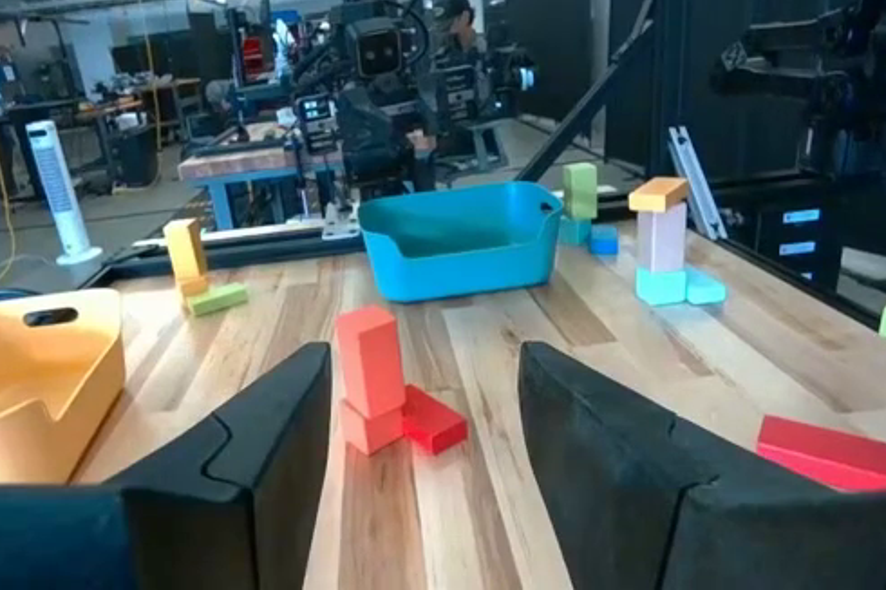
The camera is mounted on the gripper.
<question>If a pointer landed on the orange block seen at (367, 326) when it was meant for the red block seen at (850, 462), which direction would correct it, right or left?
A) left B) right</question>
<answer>B)</answer>
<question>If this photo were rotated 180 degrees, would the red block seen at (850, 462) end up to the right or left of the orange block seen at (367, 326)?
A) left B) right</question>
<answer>A)</answer>
